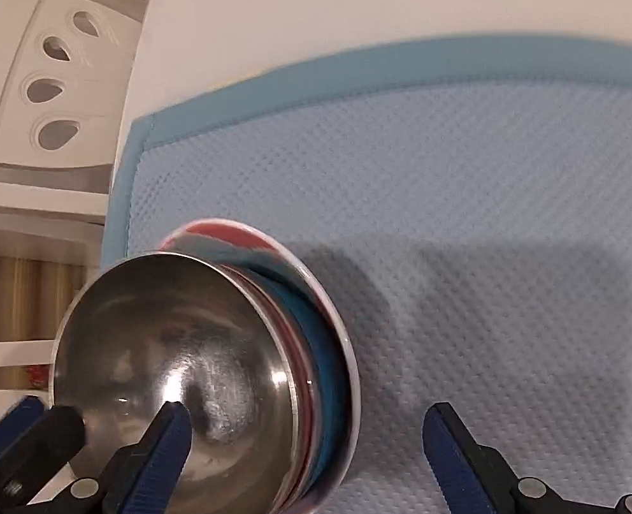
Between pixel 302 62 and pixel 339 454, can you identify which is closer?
pixel 339 454

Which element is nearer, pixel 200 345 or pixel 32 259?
pixel 200 345

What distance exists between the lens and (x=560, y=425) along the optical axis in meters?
0.154

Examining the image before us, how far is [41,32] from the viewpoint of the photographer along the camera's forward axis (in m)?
0.337

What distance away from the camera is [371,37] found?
9.32 inches

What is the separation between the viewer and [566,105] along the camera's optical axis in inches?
6.72

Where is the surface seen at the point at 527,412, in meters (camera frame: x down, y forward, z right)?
(0.073, 0.163, 0.105)

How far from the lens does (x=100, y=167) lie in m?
0.397

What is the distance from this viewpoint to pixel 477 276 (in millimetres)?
183

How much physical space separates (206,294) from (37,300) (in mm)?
1437

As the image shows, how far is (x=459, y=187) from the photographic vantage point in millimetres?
192

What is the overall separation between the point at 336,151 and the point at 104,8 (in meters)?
0.449

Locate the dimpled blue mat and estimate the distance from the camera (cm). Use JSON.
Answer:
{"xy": [522, 212], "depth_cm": 17.7}

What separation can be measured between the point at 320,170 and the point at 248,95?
84 millimetres

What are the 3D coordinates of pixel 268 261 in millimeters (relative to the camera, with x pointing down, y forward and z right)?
(2, 157, -19)

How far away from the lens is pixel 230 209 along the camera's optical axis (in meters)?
0.251

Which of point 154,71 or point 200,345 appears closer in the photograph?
point 200,345

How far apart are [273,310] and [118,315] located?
7.0 cm
